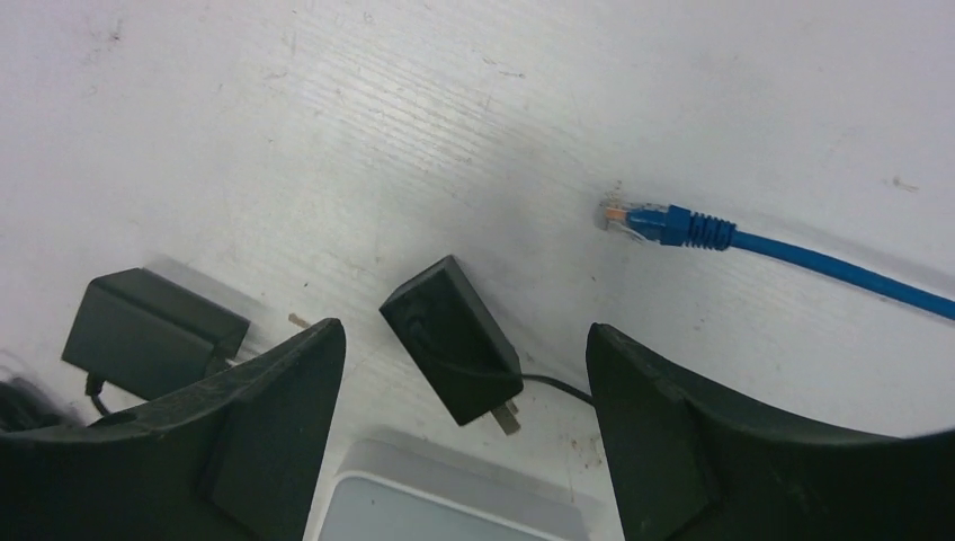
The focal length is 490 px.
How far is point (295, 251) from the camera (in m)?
0.187
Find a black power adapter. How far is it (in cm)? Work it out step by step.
Location: (439, 318)
Edges: (413, 278), (497, 407)
Apparent size = √((497 - 413)² + (407 - 278)²) = 154 px
Real size ≈ 5.0 cm
Distance = focal length × real size / apparent size = 490 × 5.0 / 154 = 15.9 cm
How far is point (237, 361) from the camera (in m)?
0.195
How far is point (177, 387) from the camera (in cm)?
17.1
